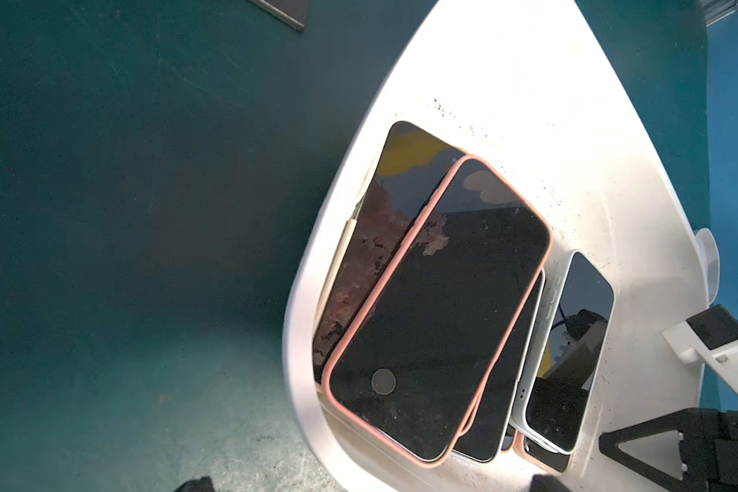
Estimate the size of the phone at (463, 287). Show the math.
Physical size ≈ 16.4 cm
Edge pixels: (372, 434), (521, 197)
Size in the image = √((521 - 372)² + (434 - 197)²) = 280 px
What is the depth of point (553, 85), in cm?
21.3
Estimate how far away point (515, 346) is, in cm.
22.8
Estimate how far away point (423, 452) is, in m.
0.165
